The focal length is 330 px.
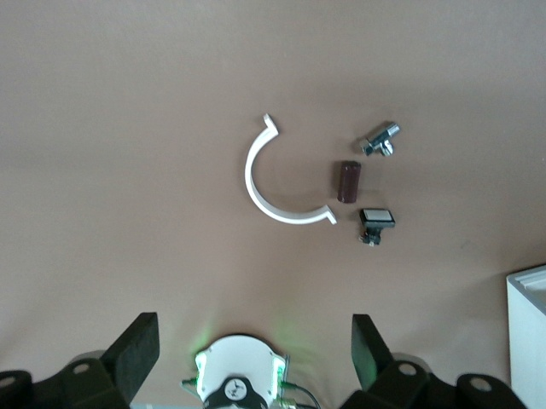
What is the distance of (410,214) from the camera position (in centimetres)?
55.1

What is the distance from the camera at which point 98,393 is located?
89 mm

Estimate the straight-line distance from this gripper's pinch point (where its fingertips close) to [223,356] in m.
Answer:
0.540

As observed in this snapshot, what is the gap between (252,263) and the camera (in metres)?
0.595

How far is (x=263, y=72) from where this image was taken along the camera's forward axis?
0.452 meters

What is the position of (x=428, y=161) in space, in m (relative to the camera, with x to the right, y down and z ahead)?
(0.237, -0.072, 0.510)

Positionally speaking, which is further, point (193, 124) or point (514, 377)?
point (514, 377)

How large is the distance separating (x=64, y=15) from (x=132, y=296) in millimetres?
465

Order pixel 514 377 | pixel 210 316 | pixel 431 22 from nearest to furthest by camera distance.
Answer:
pixel 431 22 < pixel 210 316 < pixel 514 377

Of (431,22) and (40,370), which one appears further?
(40,370)

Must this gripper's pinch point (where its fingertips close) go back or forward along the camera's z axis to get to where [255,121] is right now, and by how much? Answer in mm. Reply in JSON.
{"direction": "forward", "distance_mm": 318}

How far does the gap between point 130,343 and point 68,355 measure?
75.0cm

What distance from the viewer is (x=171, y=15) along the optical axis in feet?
1.380

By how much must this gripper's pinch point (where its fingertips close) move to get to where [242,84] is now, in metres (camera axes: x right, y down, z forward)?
(-0.036, -0.234, 0.295)

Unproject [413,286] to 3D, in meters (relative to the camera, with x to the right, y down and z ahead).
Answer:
(0.259, 0.148, 0.620)

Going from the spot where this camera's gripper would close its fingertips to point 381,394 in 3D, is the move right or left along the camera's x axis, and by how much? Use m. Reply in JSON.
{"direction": "right", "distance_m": 0.039}

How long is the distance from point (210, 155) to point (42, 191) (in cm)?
28.5

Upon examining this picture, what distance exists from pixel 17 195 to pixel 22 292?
0.213m

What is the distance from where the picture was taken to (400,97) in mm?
467

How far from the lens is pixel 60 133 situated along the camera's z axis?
0.489m

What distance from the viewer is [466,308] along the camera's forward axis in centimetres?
64.6

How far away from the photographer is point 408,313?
0.649 metres

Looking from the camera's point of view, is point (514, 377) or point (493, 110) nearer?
point (493, 110)

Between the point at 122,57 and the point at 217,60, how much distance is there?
0.128 metres

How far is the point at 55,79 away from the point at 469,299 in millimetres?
790

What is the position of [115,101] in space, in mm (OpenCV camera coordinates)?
(-228, -152, 468)

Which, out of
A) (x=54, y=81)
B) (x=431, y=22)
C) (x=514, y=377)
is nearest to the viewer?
(x=431, y=22)
